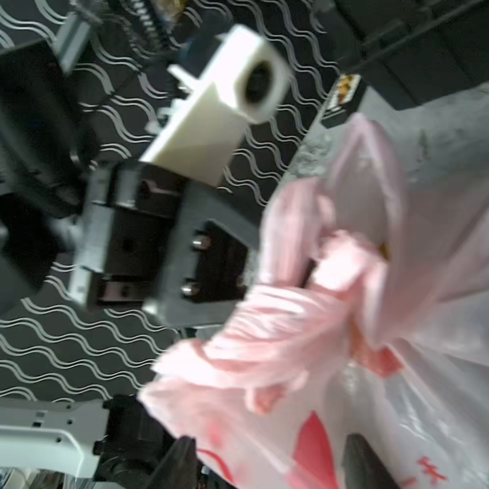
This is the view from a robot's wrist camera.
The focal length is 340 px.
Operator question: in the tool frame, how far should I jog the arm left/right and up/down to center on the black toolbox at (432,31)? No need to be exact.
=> right: 15 centimeters; up: 13 centimeters
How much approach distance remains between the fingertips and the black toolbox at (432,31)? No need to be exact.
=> 31 centimeters
